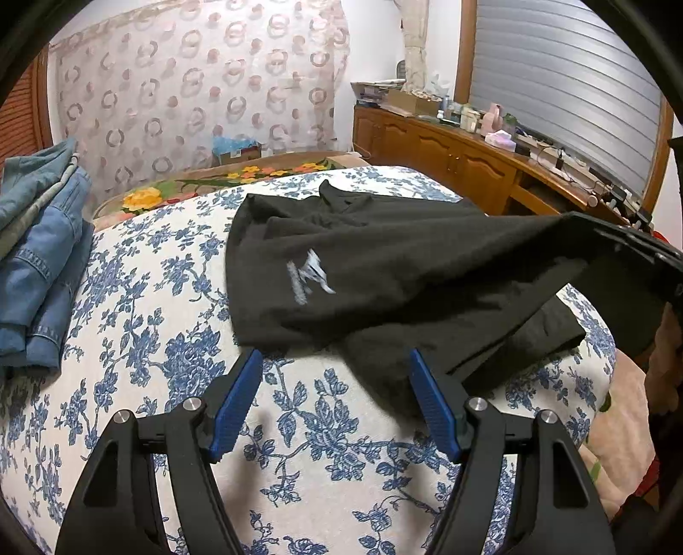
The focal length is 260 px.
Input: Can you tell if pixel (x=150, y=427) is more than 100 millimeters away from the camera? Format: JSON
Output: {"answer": false}
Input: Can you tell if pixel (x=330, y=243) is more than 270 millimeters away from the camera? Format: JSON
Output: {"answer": false}
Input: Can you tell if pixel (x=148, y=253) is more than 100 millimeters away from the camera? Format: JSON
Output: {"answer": true}
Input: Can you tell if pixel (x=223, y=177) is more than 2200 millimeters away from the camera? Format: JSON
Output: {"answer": false}
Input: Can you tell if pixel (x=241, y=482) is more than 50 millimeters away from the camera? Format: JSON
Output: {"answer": true}
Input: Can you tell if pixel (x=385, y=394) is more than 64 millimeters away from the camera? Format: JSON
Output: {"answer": true}
